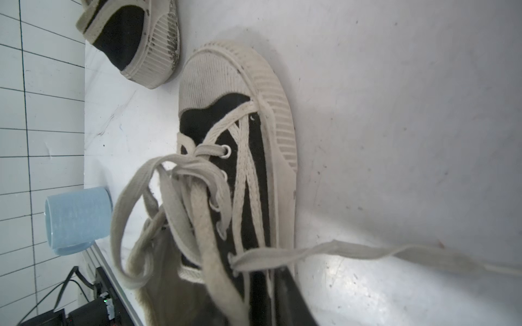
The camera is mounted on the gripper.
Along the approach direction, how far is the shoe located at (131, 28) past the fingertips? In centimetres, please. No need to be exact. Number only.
15
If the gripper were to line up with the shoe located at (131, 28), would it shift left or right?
left
